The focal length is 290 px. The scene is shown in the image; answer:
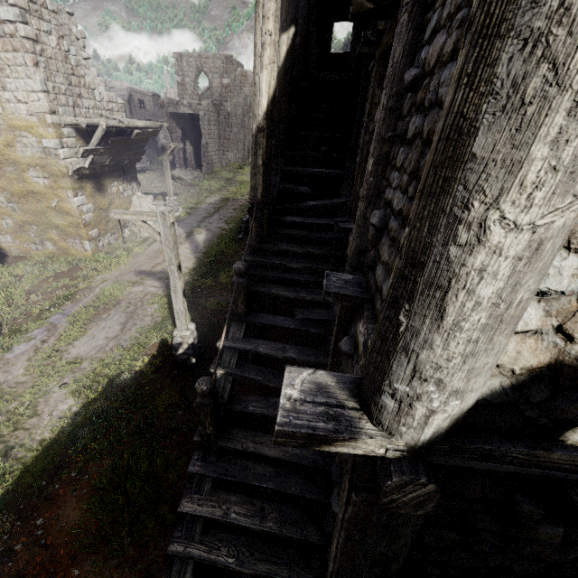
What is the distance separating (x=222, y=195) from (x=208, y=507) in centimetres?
2388

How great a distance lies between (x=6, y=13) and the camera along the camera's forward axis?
1045 cm

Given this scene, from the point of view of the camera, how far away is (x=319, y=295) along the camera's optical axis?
609 cm

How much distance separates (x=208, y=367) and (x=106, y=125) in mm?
11559

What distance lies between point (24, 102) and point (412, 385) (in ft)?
57.3

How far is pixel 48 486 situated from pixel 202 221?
16.4 meters

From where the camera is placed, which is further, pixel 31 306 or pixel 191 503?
pixel 31 306

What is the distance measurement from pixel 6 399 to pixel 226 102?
33775 mm

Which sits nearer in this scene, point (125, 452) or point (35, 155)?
point (125, 452)

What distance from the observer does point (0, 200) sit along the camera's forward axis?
45.5 ft

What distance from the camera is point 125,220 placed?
17.7 m

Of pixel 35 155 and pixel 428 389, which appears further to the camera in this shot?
pixel 35 155

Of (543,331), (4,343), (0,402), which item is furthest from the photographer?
(4,343)

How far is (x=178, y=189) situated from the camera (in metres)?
26.5

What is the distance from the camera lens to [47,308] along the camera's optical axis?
11.4m

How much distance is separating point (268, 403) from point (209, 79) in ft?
120

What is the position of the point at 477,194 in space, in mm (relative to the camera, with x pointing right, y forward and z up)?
(671, 1029, 336)

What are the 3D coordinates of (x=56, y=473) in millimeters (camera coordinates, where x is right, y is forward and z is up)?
(-5080, 6312, -4034)

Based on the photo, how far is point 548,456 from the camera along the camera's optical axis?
147cm

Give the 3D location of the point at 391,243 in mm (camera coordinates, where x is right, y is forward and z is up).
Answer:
(858, 2418, 382)

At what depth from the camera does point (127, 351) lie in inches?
370

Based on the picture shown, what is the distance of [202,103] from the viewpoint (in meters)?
28.1

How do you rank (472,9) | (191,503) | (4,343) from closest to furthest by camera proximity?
(472,9) < (191,503) < (4,343)
